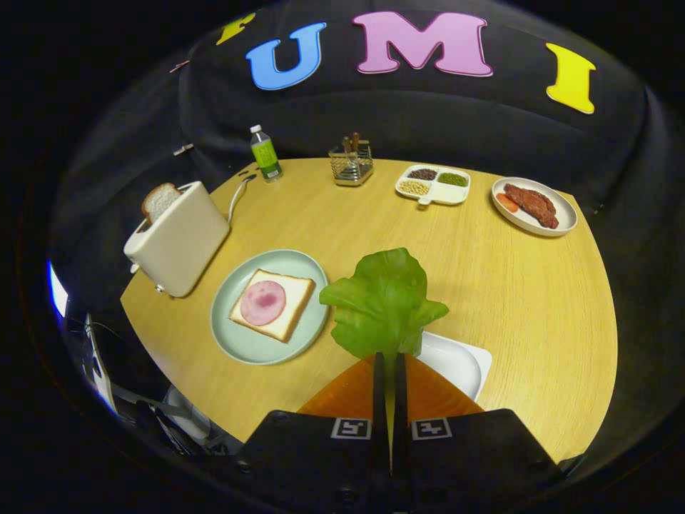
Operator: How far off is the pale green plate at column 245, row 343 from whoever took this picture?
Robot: Maybe 0.302 metres.
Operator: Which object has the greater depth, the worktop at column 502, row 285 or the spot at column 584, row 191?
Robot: The spot at column 584, row 191 is the more distant one.
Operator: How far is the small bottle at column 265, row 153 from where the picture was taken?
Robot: The small bottle at column 265, row 153 sits about 0.611 metres away.
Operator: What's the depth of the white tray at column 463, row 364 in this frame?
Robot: I'd estimate 0.214 metres.
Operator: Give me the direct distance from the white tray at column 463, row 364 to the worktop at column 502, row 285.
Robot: About 0.148 metres apart.
